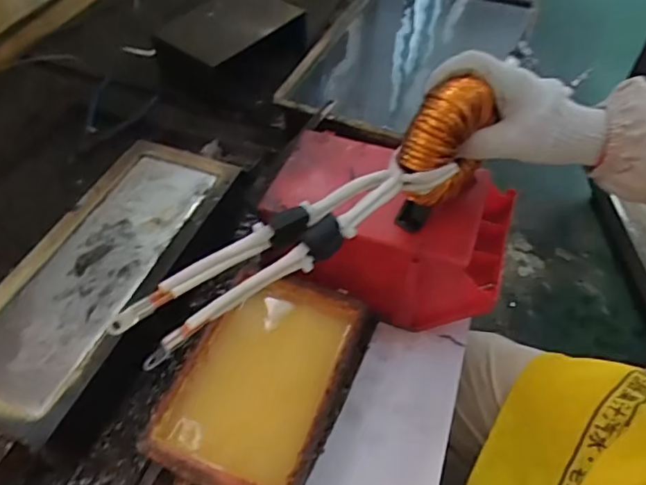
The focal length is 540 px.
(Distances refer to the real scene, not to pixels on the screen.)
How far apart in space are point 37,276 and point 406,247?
1.155ft

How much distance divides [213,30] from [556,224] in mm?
1287

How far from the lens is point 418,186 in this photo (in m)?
0.44

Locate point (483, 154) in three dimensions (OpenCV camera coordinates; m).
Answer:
(0.130, -0.071, 0.442)

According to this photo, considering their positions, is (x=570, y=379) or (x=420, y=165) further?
(x=570, y=379)

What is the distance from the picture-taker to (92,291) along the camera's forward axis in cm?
49.0

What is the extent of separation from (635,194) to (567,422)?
233 mm

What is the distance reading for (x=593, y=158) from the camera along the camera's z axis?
447 mm

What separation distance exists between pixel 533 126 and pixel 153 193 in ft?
1.24

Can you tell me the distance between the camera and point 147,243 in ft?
1.73

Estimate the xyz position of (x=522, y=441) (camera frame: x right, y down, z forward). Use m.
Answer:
(0.196, 0.196, 0.540)

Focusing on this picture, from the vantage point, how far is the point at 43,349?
1.485ft

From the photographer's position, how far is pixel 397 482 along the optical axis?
18.15 inches

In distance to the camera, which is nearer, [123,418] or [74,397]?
[74,397]

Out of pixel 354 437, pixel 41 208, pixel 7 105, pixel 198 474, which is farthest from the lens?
pixel 7 105

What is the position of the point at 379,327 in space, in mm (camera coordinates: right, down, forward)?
(59, 88, 560)

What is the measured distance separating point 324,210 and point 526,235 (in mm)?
1409

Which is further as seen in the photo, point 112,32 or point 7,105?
point 112,32

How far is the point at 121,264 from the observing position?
51.1cm

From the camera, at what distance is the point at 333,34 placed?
86.8 cm

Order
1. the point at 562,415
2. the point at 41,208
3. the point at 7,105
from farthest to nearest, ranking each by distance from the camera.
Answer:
the point at 7,105, the point at 41,208, the point at 562,415

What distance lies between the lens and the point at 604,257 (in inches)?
67.75

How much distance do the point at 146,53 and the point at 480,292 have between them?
2.481 ft
